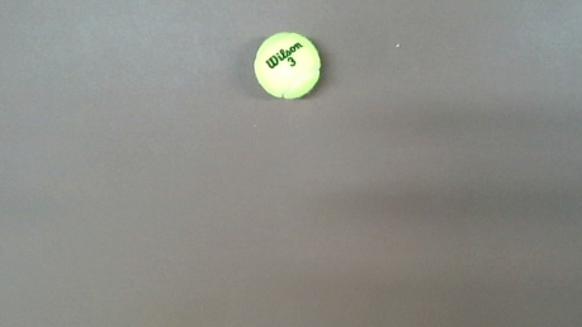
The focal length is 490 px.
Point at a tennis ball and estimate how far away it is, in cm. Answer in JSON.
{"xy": [288, 60], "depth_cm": 48.9}
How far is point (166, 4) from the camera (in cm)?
53.7
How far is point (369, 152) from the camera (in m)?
0.571
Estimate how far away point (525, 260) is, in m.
0.598
